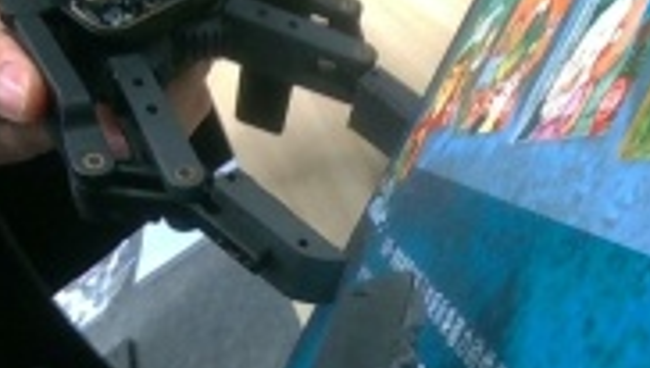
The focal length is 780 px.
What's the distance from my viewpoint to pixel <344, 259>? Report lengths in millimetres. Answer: around 204 mm
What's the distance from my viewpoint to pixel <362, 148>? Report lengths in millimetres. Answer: around 318 mm
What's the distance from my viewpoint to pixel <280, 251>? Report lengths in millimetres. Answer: around 207 mm
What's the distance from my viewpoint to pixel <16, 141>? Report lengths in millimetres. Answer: around 305 mm
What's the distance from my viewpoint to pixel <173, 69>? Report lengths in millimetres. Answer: around 256 mm
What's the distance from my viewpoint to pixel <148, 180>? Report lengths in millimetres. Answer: around 216 mm
